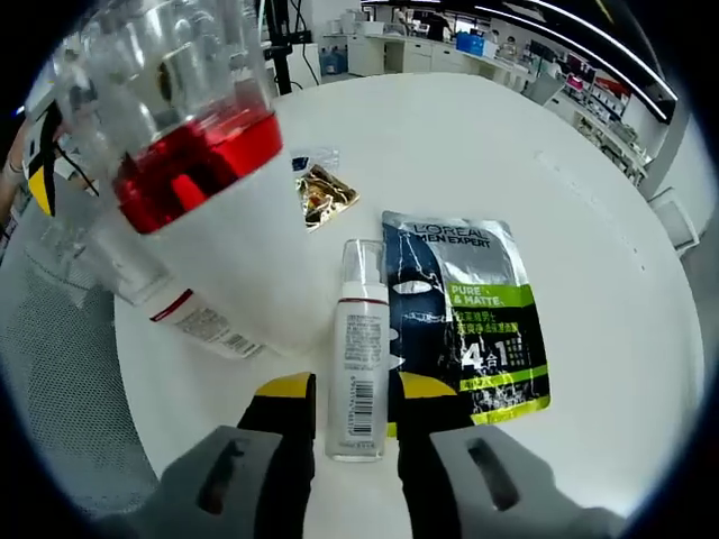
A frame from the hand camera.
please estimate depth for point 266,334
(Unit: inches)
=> ~3.8 inches
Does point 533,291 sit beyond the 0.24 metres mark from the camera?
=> No
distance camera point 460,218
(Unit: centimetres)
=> ~18.8 centimetres
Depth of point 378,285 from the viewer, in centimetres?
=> ~12.9 centimetres
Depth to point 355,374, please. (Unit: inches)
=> ~4.0 inches
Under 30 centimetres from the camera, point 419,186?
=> Yes
